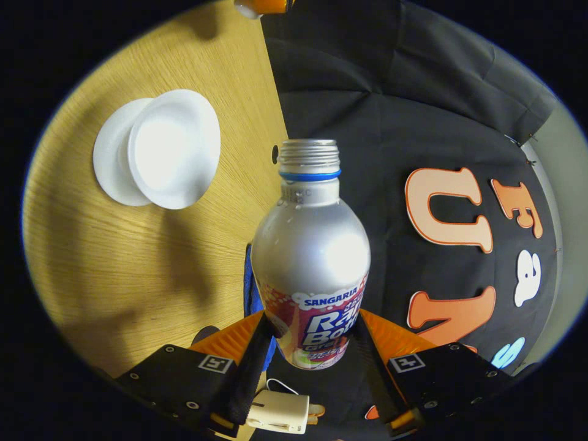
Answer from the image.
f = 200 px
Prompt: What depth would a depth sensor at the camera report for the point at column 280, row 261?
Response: The point at column 280, row 261 sits about 3 in away.

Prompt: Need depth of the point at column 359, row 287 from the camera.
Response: 3 in.

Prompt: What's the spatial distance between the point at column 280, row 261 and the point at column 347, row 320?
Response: The distance is about 2 in.

